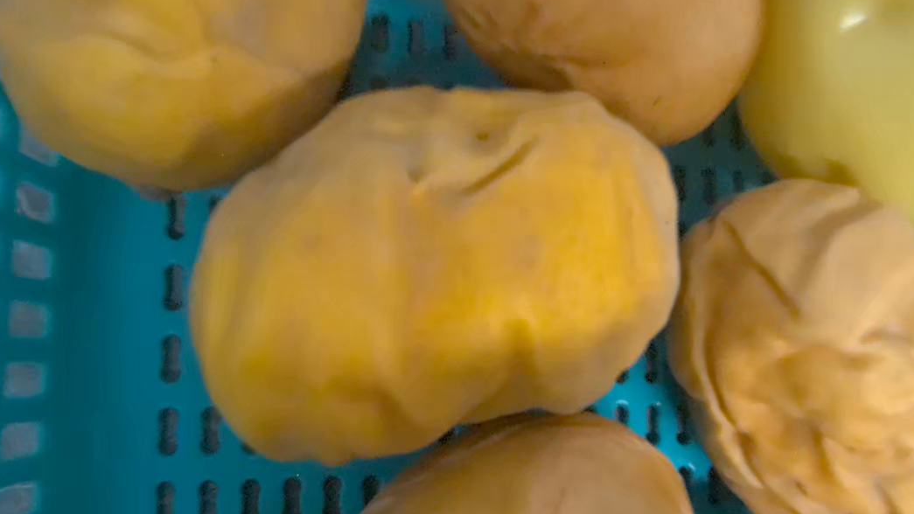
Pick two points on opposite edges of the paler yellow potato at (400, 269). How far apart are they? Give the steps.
Physical size ≈ 7.6 cm
Edges: (191, 320), (675, 203)
Size in the image = √((675 - 191)² + (320 - 203)²) = 498 px
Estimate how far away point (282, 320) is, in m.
0.077
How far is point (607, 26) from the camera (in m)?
0.103
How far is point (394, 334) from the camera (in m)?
0.078
